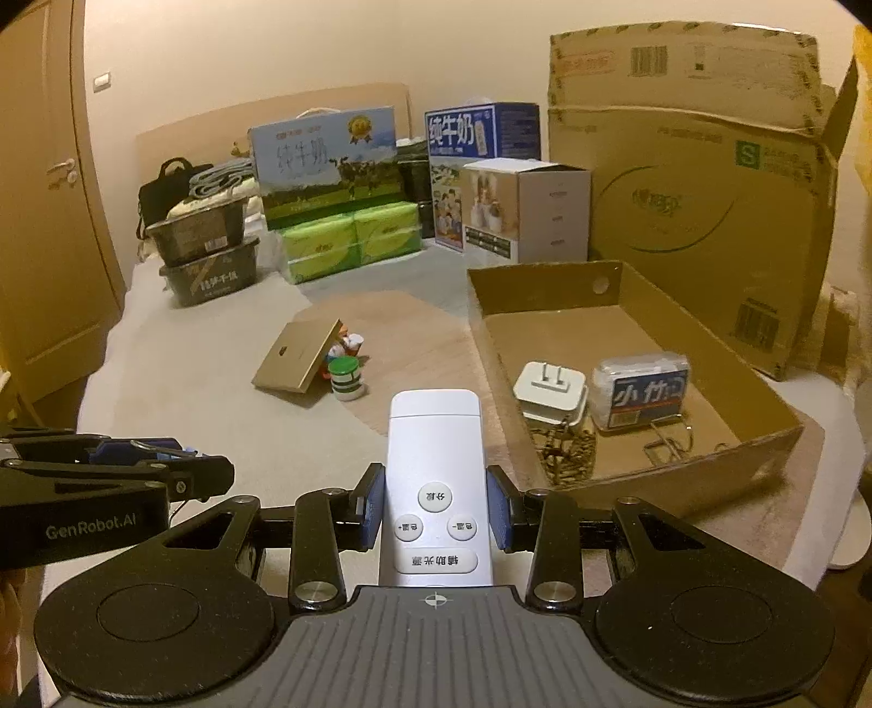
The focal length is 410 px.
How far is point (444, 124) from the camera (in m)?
0.627
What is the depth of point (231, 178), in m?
1.119
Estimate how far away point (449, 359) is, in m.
0.433
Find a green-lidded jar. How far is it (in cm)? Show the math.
Pixel: (346, 379)
Edges: (341, 356), (351, 399)
Apparent span = sqrt((351 - 341)**2 + (399 - 356)**2) = 44 px
True span ~ 4.2 cm
Distance from the camera = focal length * true span / apparent span = 410 * 4.2 / 44 = 39.1 cm
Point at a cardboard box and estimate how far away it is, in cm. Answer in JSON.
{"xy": [525, 209], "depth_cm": 45.7}
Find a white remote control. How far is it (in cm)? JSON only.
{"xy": [434, 522], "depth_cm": 12.1}
